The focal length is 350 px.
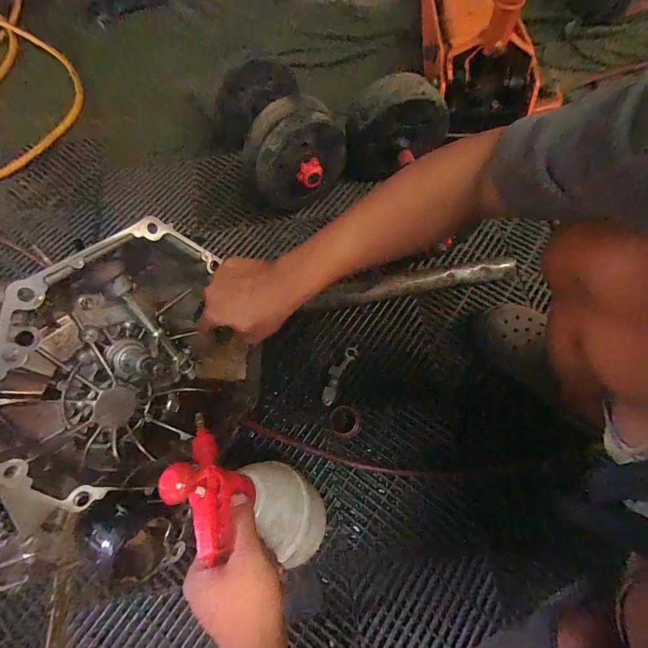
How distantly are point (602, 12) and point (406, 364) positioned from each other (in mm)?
990

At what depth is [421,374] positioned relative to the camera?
0.598 meters

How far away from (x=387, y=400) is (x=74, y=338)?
452mm

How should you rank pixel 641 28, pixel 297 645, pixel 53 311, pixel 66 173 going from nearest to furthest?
pixel 53 311 → pixel 297 645 → pixel 66 173 → pixel 641 28

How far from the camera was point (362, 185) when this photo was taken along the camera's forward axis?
0.700m

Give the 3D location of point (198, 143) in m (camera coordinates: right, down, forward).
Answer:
(-0.394, -0.565, 1.096)

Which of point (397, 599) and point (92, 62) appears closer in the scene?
point (397, 599)

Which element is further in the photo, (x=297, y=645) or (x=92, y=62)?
(x=92, y=62)

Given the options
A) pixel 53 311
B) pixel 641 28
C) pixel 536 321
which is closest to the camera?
pixel 53 311

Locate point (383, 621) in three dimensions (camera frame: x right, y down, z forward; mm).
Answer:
(81, 406, 478)

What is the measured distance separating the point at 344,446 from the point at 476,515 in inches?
8.34

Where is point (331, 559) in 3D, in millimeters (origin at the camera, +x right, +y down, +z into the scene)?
(11, 340, 505)

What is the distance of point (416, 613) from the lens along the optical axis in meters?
0.478

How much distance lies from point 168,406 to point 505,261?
61.5 cm

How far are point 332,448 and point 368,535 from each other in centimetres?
13.1

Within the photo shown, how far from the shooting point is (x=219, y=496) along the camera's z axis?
12.79 inches

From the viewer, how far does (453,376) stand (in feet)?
1.927

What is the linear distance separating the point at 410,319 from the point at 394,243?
0.951ft

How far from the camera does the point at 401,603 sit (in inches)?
19.08

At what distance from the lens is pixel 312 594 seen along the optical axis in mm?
489

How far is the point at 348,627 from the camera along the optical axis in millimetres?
477

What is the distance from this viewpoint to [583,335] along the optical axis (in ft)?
0.891

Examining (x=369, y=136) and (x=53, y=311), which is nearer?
(x=53, y=311)
